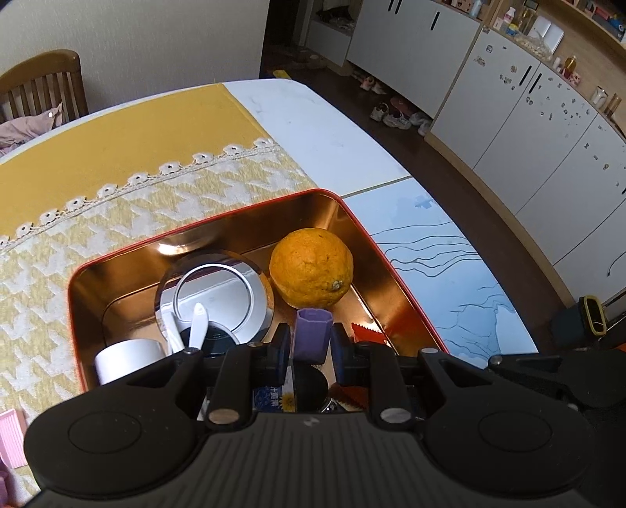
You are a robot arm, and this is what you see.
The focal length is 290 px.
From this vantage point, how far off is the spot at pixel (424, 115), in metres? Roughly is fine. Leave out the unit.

1.80

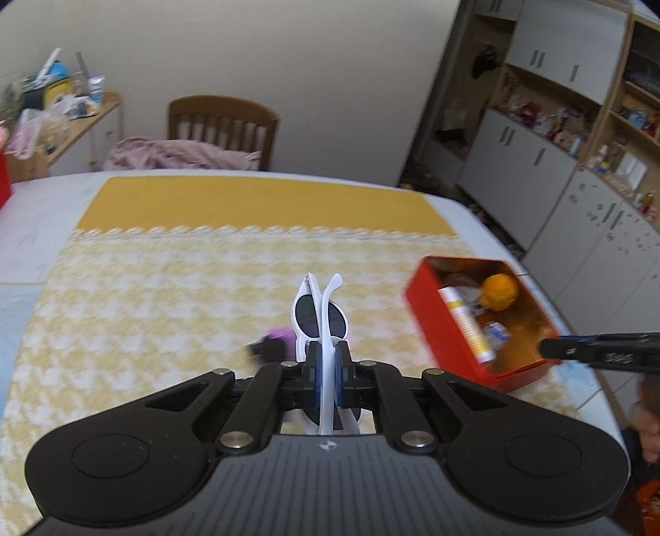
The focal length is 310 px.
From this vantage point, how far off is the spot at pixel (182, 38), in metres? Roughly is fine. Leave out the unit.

0.76

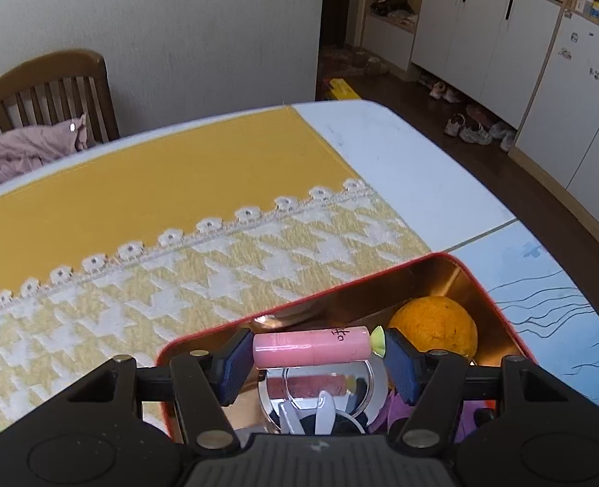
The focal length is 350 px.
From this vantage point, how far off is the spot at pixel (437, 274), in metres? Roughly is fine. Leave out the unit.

0.21

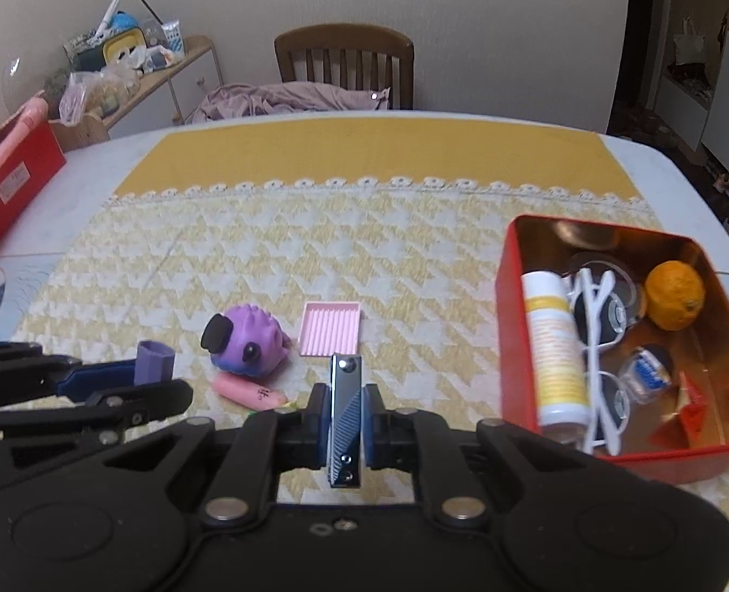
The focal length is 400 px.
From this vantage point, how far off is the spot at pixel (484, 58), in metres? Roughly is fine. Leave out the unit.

1.01

